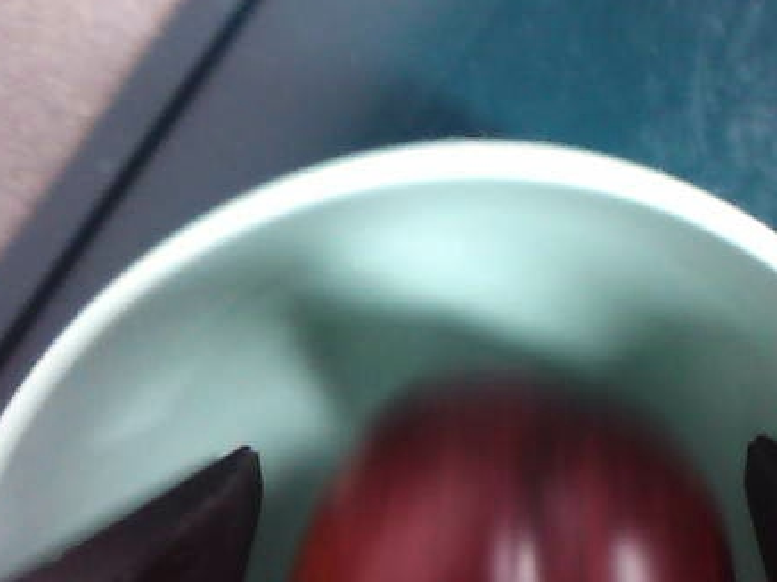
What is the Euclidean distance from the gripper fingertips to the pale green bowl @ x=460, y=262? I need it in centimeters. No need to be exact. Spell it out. Three centimetres
